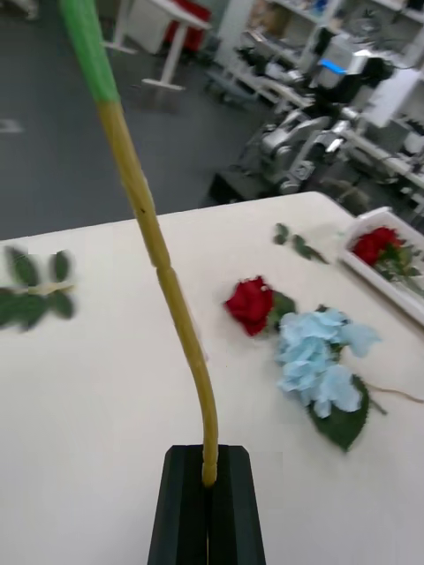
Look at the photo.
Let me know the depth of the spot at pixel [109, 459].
about 33.7 centimeters

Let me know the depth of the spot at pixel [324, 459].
about 43.8 centimeters

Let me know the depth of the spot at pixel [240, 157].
about 354.3 centimeters

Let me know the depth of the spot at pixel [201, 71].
about 602.7 centimeters

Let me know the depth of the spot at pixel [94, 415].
about 36.1 centimeters

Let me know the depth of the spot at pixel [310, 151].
about 209.1 centimeters

